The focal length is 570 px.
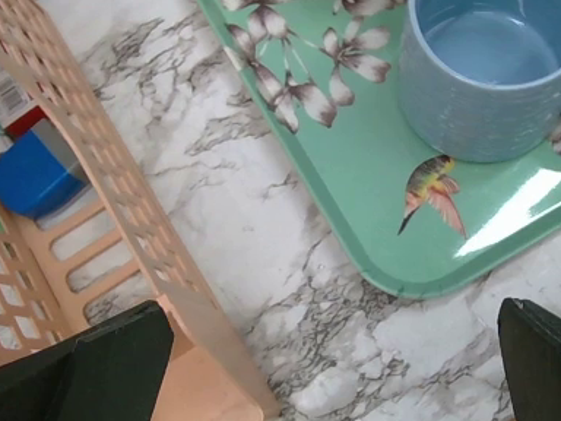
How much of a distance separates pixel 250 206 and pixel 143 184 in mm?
68

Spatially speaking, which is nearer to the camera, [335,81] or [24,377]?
[24,377]

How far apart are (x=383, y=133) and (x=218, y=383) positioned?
0.582 ft

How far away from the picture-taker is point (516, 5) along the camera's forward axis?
32.1cm

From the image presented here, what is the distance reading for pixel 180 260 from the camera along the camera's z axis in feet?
1.106

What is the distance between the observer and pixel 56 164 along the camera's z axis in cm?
36.3

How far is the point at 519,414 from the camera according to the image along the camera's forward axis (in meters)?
0.125

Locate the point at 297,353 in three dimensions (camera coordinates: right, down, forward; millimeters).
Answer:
(10, 82, 330)

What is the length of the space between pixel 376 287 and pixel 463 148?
0.094 meters

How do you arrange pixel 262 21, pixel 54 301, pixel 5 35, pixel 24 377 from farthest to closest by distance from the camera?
pixel 262 21 > pixel 54 301 > pixel 5 35 > pixel 24 377

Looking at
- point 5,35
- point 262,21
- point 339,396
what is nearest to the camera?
point 5,35

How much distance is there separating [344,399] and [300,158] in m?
0.143

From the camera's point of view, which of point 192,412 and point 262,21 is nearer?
point 192,412

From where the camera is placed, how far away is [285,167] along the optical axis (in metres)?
0.362

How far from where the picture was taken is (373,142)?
0.350 metres

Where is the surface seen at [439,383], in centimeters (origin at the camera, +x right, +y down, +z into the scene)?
(8.9, 9.7, 30.8)

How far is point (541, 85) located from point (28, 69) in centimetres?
24.5

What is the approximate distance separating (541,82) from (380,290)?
5.68 inches

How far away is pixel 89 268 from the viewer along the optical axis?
14.50 inches

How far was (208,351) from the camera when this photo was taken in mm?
263

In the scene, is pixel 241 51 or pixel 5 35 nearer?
pixel 5 35

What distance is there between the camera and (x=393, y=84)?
1.172ft

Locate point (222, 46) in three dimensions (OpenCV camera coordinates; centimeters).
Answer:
(-3.5, -10.2, 37.1)
